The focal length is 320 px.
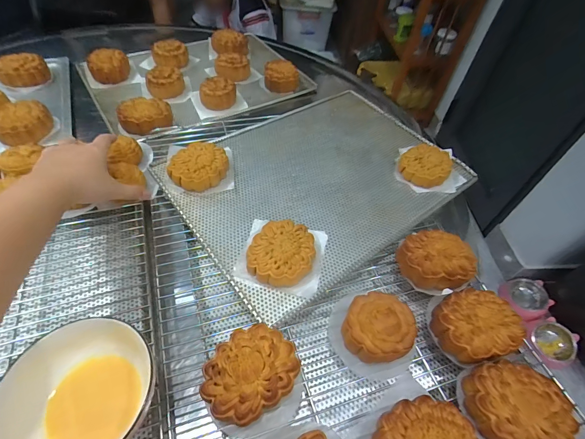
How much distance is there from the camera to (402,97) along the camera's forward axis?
6.519ft

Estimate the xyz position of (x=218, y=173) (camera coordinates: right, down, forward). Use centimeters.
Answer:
(-11.1, -6.8, 48.1)

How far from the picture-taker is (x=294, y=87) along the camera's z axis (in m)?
0.720

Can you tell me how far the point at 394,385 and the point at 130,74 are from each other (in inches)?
30.40

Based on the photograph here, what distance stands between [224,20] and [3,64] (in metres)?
1.620

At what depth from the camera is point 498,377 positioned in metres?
0.304

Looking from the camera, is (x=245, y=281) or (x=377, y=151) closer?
(x=245, y=281)

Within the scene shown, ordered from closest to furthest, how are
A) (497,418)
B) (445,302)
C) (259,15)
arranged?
(497,418) < (445,302) < (259,15)

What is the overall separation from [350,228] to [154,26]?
7.189 ft

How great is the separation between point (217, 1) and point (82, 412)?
218.5 centimetres

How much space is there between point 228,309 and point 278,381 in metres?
0.120

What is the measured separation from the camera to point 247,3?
1894 millimetres

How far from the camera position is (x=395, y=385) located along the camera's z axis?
0.323m

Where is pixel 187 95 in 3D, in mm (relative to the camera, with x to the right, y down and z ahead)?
(-223, -264, 682)

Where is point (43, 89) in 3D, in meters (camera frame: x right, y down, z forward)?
(-0.492, -0.257, 0.634)

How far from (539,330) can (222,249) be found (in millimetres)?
1210

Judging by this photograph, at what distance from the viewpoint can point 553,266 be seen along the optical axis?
1.113 m

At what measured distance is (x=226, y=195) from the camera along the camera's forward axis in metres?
0.473

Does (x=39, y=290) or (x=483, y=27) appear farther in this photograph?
(x=483, y=27)

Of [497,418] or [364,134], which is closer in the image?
[497,418]

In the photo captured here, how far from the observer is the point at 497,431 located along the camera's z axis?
28.2 cm

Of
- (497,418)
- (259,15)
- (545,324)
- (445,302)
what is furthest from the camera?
(259,15)

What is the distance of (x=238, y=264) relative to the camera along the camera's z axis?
0.399 metres
